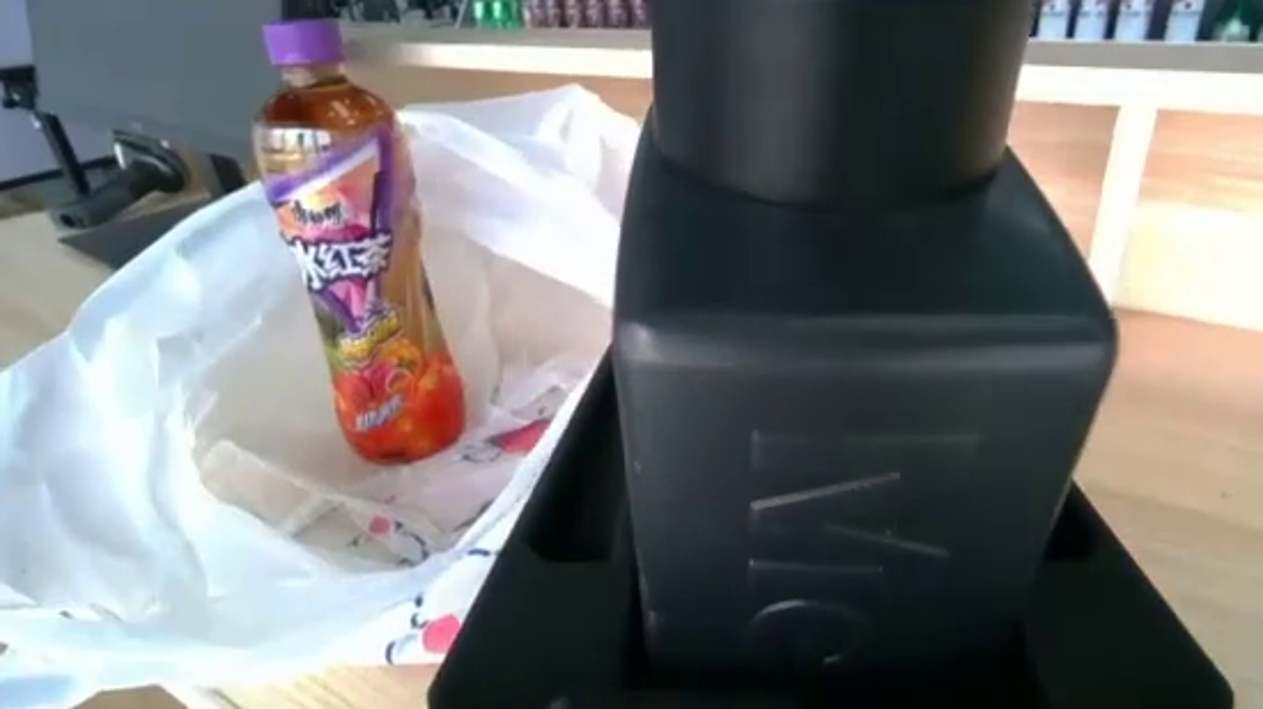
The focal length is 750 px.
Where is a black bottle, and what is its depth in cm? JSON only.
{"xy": [864, 333], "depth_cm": 5.0}
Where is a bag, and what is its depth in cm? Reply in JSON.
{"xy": [221, 551], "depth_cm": 26.6}
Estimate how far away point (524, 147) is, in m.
0.403
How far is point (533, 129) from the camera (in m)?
0.428
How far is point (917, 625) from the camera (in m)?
0.066
